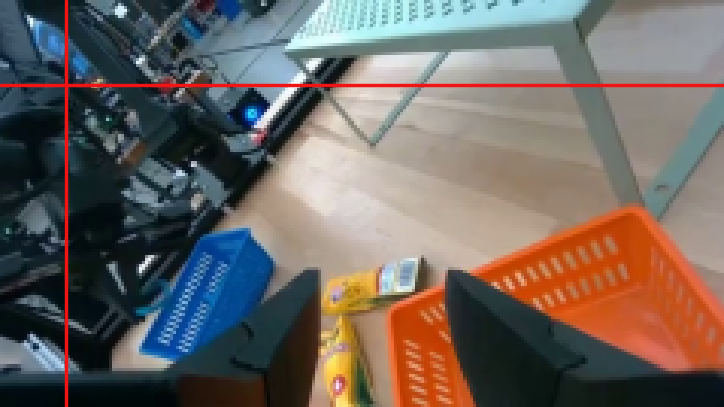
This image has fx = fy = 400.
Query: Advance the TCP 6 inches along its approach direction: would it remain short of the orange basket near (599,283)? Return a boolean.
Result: False
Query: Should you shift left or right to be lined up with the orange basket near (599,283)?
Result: Pretty sure it's right.
